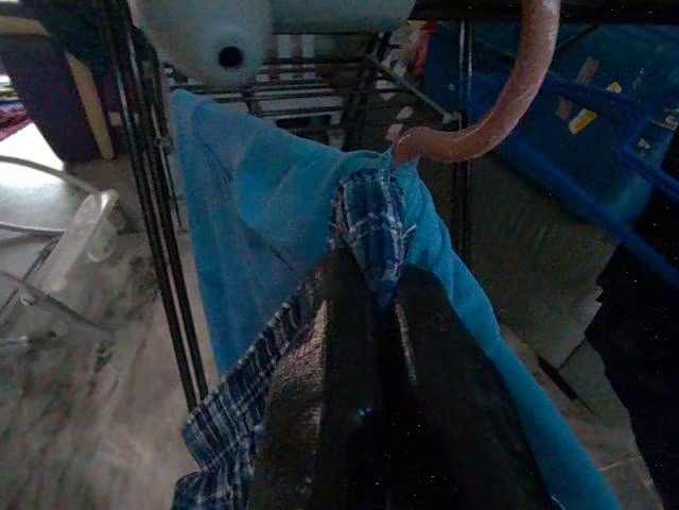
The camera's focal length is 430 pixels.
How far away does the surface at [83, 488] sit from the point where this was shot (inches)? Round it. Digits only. 29
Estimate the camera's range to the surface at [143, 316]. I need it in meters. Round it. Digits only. 0.99
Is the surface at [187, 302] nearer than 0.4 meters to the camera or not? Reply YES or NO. NO.
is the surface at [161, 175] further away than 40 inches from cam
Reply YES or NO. NO.
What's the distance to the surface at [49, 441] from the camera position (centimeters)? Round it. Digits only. 77
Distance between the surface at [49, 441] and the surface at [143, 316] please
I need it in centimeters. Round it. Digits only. 30
